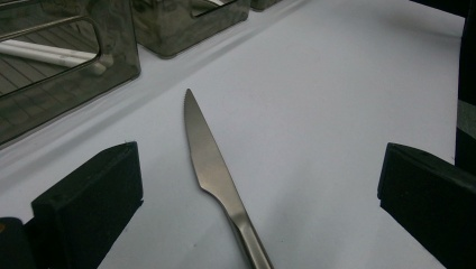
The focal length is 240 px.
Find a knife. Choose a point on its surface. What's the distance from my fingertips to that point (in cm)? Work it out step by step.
Where the fingertips would meet: pixel (260, 148), depth ≈ 11.2 cm
Knife: pixel (216, 182), depth ≈ 15.7 cm
Ahead = object depth − fingertip depth = 15.7 − 11.2 = 4.5 cm
Right of the fingertips ≈ -2.4 cm
Down from the fingertips ≈ 2.4 cm
Total distance = √(ahead² + right² + down²) = √(4.5² + (-2.4)² + 2.4²) = 5.6 cm
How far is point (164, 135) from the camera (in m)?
0.178
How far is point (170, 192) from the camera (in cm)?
14.9
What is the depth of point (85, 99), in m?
0.183
